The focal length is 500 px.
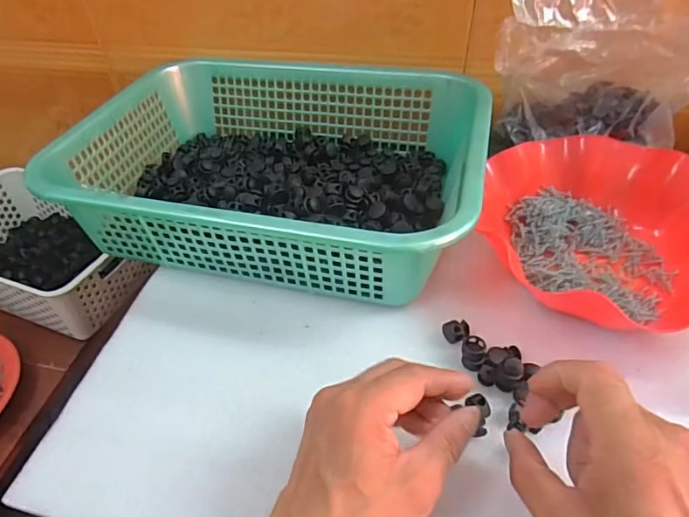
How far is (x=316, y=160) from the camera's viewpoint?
0.575 metres

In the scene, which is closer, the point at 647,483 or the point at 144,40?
the point at 647,483

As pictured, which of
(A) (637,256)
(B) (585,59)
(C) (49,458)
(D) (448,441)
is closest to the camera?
(D) (448,441)

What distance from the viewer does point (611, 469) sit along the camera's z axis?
236 mm

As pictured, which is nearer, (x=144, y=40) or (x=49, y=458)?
(x=49, y=458)

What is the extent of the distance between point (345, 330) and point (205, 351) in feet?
0.377

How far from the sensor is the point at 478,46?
55.4cm

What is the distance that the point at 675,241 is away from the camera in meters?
0.469

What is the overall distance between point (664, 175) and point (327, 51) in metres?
0.374

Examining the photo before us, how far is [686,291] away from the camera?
1.417 feet

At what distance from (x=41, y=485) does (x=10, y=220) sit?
26.35 inches

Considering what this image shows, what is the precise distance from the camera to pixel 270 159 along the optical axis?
58.4 centimetres

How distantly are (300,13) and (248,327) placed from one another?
1.228 feet

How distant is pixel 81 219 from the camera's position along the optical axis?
17.46 inches

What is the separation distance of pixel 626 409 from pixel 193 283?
34.7 centimetres

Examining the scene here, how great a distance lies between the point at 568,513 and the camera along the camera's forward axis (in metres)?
0.257

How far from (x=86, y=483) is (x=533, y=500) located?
10.86 inches

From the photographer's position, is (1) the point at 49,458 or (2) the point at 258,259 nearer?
(1) the point at 49,458

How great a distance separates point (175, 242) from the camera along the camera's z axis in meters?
0.435

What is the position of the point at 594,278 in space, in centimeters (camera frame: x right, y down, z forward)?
(21.6, 1.7, 45.4)

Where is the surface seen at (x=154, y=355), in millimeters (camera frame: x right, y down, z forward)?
(-154, 78, 397)

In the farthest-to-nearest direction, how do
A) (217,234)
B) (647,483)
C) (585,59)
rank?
(585,59), (217,234), (647,483)

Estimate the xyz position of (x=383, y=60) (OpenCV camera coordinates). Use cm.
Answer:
(4.4, -22.8, 58.6)
